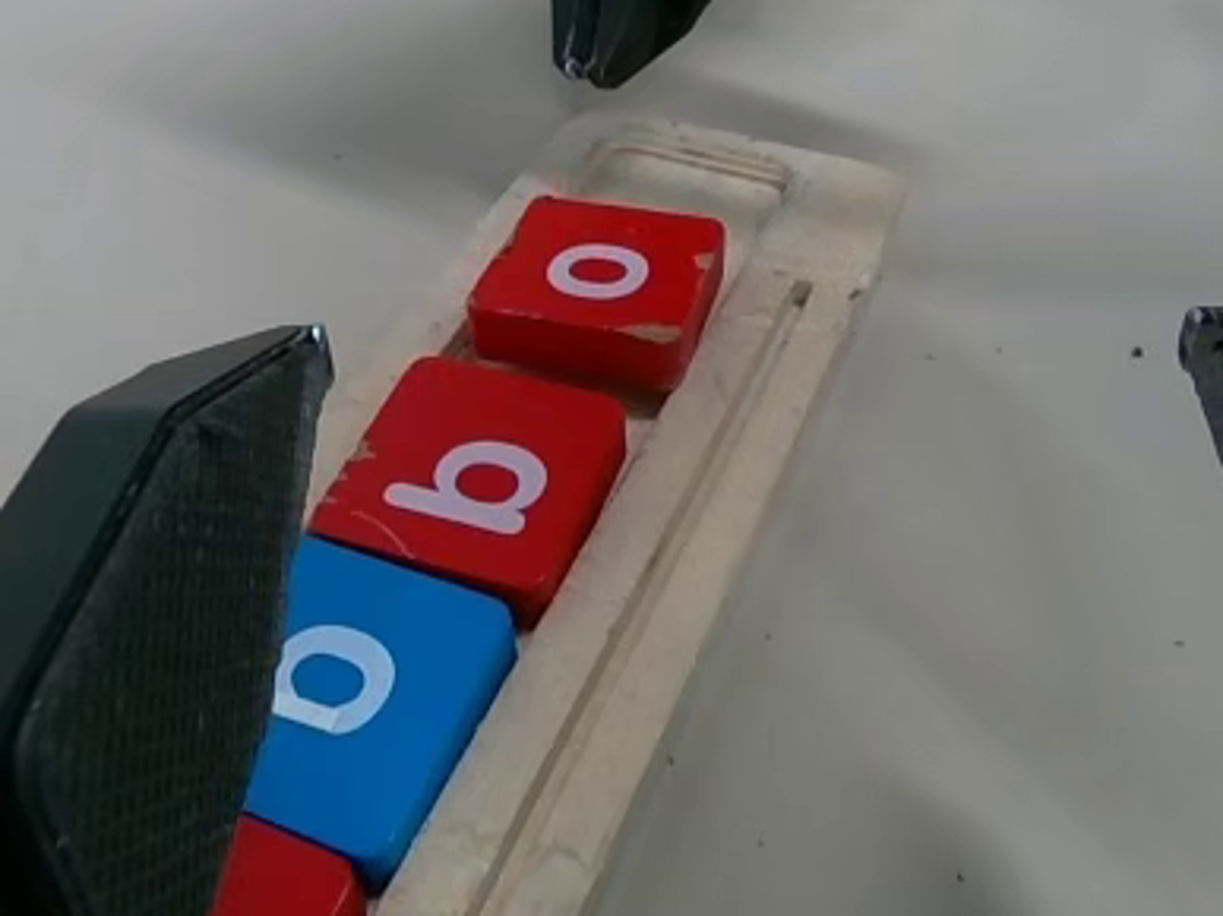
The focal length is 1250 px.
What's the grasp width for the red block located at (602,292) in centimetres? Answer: approximately 3.2 cm
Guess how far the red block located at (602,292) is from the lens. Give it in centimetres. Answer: approximately 17.2 cm
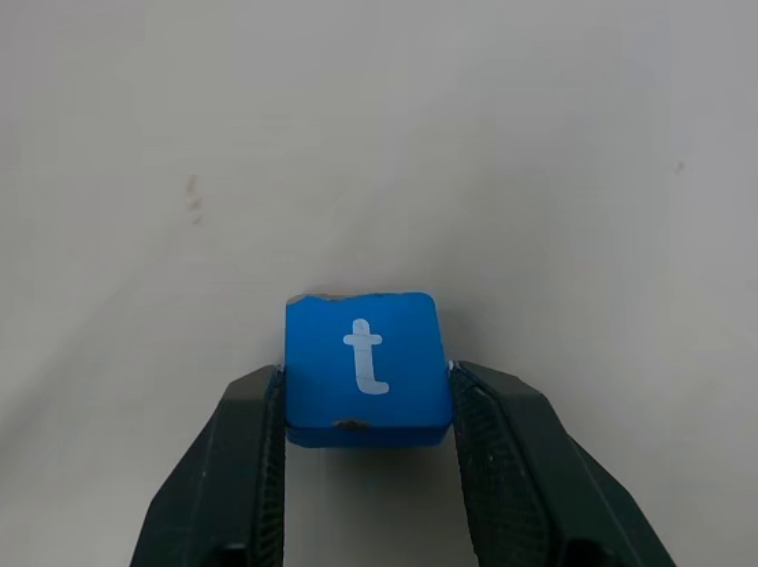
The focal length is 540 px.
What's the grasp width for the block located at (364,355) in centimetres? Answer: approximately 2.9 cm
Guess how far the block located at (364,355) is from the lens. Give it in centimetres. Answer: approximately 10.0 cm
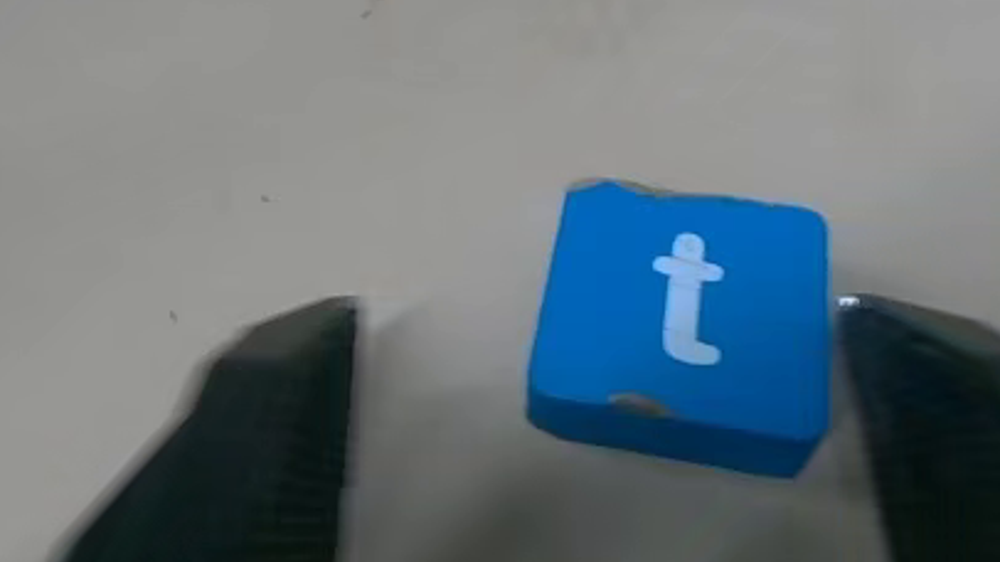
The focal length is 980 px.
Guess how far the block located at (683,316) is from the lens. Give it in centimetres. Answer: approximately 10.6 cm
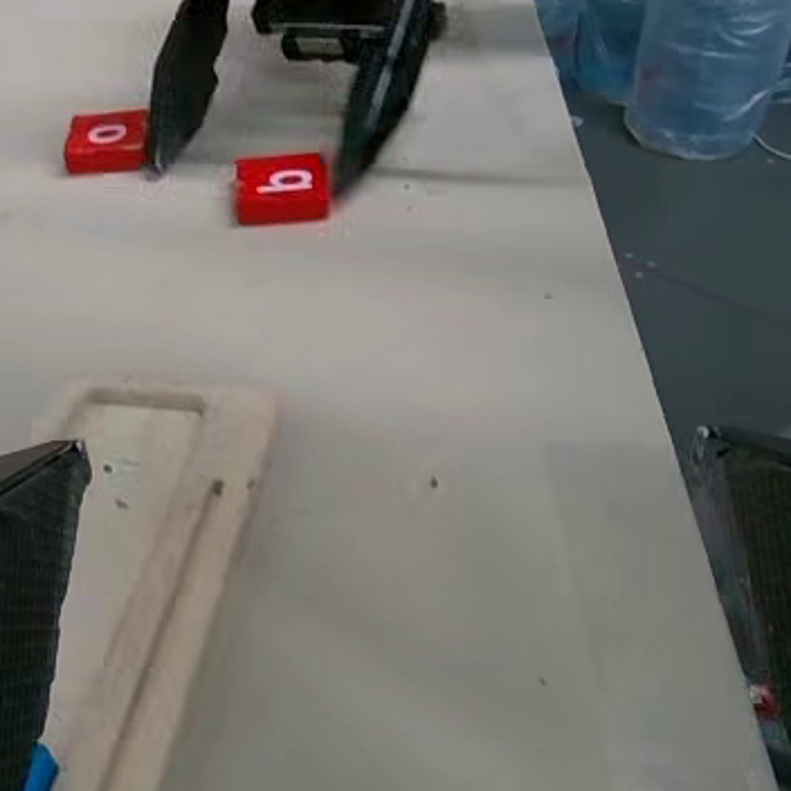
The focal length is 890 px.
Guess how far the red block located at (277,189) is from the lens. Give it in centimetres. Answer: approximately 29.0 cm
